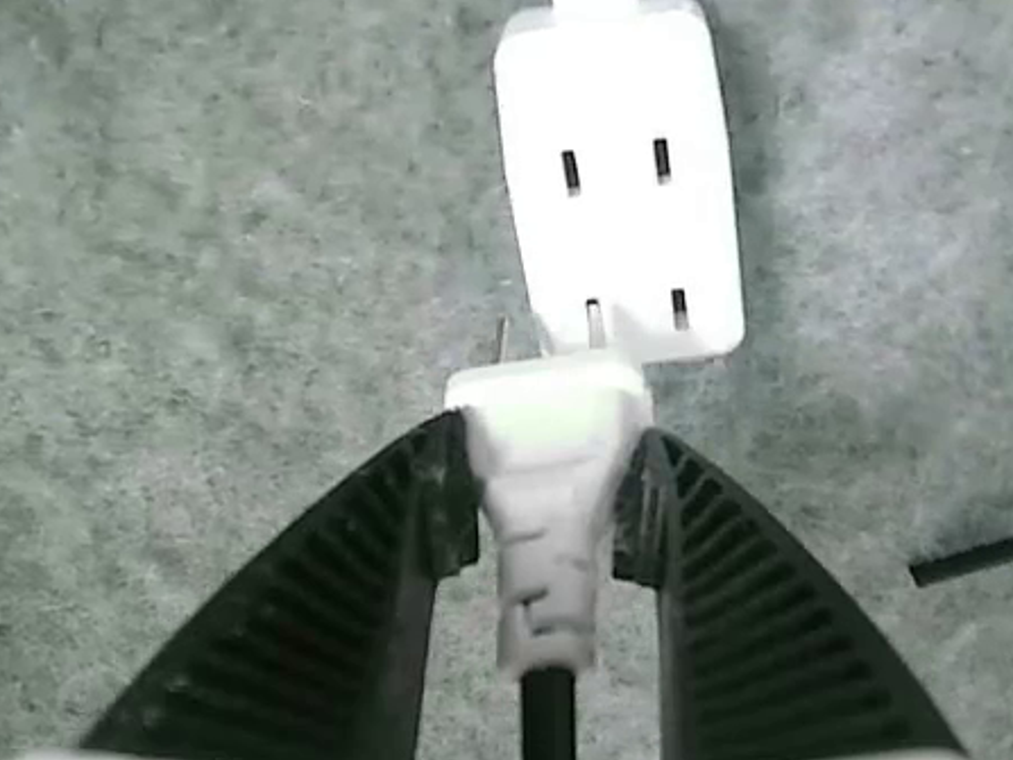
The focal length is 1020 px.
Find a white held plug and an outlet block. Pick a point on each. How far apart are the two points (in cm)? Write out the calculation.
White held plug: pixel (540, 411), depth: about 11.7 cm
Outlet block: pixel (619, 182), depth: about 13.3 cm
Offset in the image plane: about 3.0 cm
Depth offset = 13.3 - 11.7 = 1.6 cm
Straight-line distance = sqrt(offset in the image plane^2 + depth offset^2) = sqrt(3.0^2 + 1.6^2) = 3.4 cm
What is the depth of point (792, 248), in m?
0.157
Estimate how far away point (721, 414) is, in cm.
17.1
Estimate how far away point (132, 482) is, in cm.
18.0
